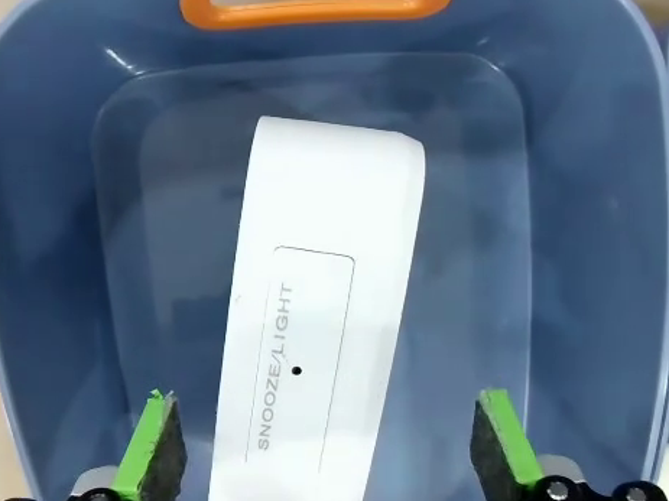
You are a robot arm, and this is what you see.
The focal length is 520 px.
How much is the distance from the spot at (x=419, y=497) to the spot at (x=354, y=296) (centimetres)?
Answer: 14.9cm
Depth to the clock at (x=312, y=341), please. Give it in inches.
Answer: 5.6in
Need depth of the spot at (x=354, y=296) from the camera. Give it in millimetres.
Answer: 141mm
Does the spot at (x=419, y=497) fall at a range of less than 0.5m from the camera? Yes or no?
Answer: yes
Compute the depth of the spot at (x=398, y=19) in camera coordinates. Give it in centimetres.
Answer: 17.2cm
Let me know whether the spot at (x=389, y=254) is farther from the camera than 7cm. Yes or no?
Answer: yes
